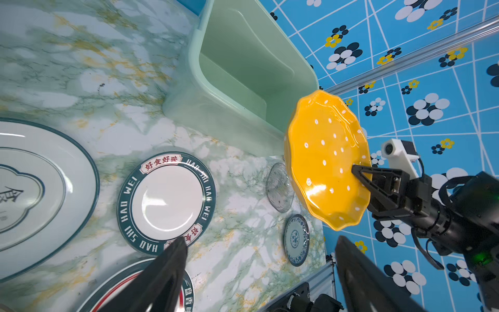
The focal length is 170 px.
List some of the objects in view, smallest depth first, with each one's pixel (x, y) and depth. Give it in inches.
- white plate: [111, 287]; 10.6 in
- white plate: [168, 196]; 14.0 in
- light green plastic bin: [241, 80]; 22.2 in
- white plate: [296, 238]; 25.2 in

